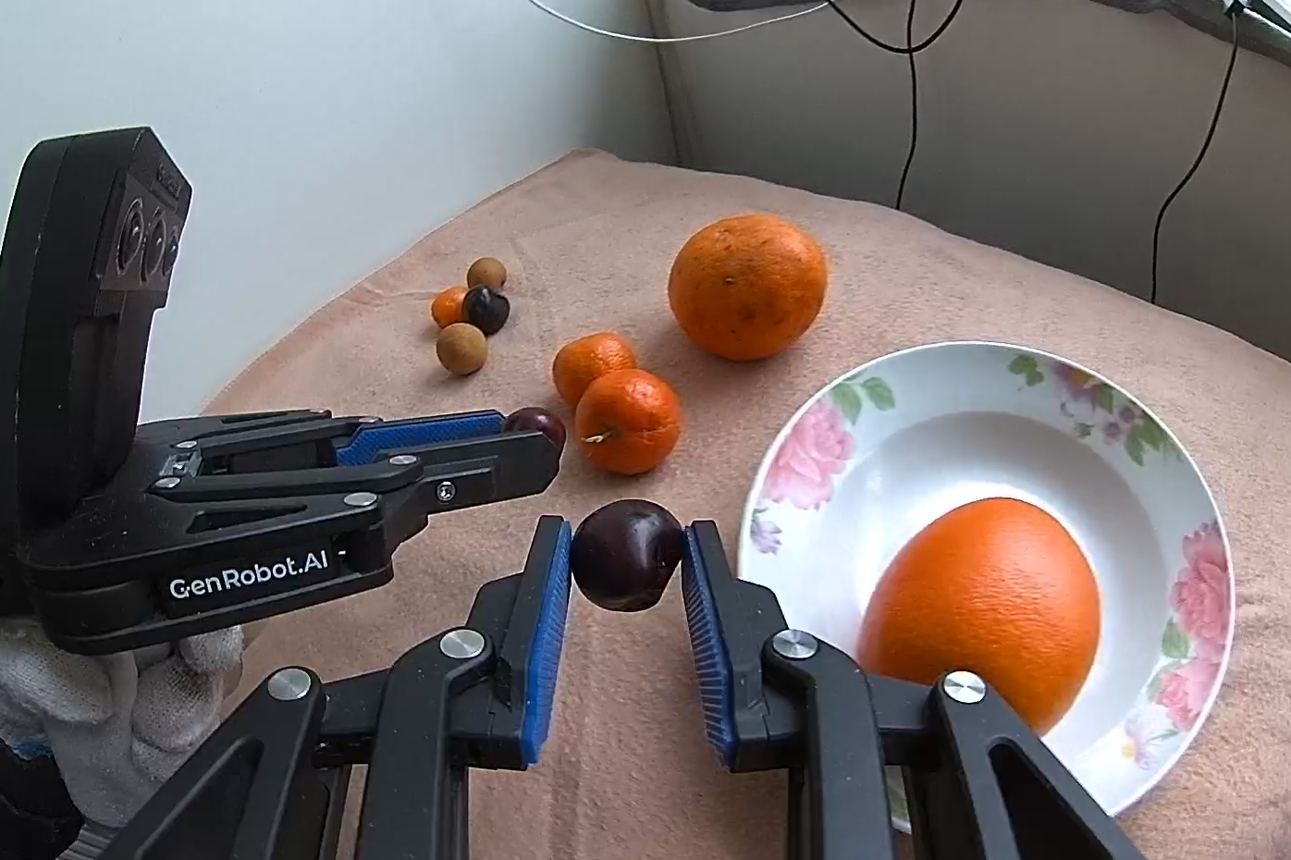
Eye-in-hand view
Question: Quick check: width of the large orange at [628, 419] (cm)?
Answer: Just about 4.0 centimetres.

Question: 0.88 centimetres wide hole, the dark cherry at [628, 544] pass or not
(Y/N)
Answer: N

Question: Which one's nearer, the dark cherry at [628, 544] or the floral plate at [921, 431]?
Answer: The dark cherry is closer.

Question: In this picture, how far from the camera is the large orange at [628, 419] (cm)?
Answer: Approximately 21.0 centimetres.

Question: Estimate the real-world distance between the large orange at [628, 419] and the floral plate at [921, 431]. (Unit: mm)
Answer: About 110 millimetres, straight-line.

